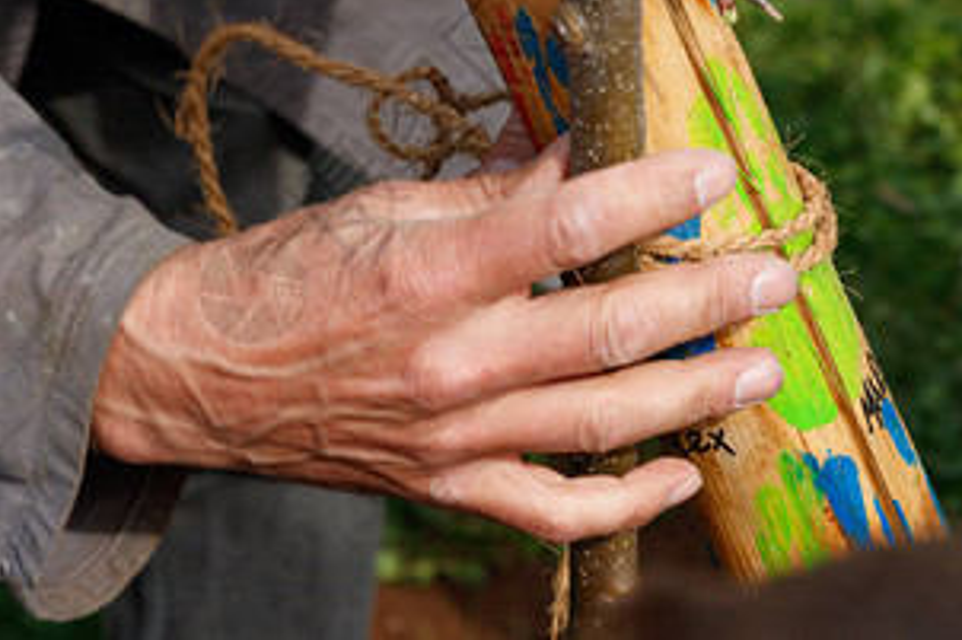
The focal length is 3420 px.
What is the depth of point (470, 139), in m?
1.05
